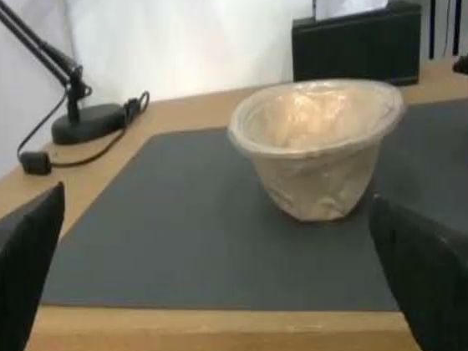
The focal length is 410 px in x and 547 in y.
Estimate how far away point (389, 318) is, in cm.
26.1
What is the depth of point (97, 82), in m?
0.943
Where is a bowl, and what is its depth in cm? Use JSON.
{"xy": [313, 162], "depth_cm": 29.4}
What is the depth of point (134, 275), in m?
0.358
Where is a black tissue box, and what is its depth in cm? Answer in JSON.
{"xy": [374, 45], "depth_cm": 65.1}
